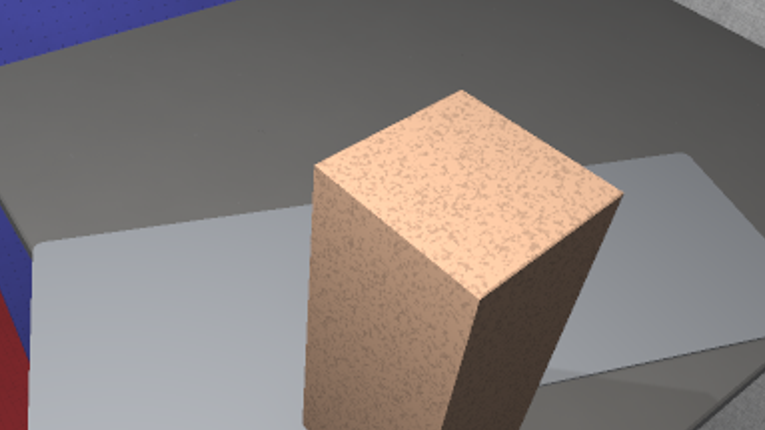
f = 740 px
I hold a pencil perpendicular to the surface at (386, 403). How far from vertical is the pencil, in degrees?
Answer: Roughly 90°.
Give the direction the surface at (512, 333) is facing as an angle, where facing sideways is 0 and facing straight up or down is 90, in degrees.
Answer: Roughly 0°.
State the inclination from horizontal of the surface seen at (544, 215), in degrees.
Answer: Roughly 0°.
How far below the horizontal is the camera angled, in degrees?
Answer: Roughly 44°.
